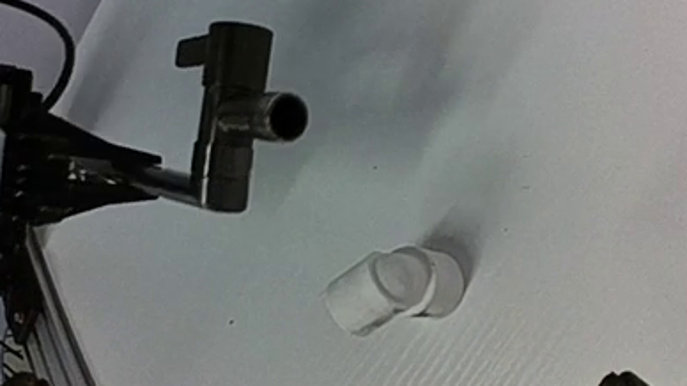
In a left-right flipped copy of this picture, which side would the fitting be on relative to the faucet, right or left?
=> left
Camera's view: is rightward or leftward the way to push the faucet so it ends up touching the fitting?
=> rightward
